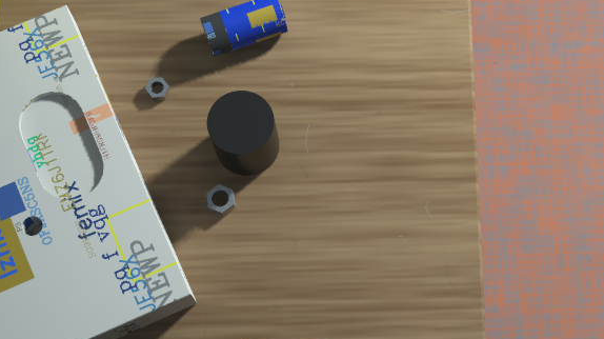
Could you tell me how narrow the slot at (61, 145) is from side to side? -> 1.6 in
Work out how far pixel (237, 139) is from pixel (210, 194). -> 1.8 in
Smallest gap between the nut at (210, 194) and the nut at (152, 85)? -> 2.7 in
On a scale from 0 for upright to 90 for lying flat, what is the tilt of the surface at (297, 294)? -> 90°
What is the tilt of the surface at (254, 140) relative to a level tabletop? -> 0°
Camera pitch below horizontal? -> 72°
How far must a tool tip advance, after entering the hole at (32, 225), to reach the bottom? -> 0.9 in
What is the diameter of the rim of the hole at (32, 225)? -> 0.5 in
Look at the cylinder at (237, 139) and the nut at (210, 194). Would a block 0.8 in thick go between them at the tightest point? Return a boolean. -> false
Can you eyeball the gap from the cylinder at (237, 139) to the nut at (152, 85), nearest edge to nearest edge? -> 1.6 in
